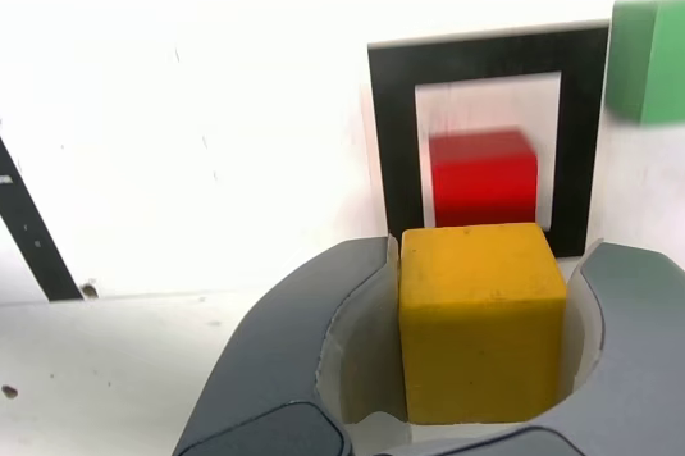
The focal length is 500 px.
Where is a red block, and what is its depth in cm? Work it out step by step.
Pixel: (483, 172)
Edge pixels: (432, 181), (537, 175)
Size in the image = sqrt((537 - 432)**2 + (181 - 175)**2) = 105 px
True size ~ 3.9 cm
Distance = focal length * true size / size in the image = 500 * 3.9 / 105 = 18.6 cm
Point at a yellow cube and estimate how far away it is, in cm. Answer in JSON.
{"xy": [508, 358], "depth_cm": 11.8}
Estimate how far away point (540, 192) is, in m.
0.235
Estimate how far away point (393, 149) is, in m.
0.226
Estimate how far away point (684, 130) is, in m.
0.219
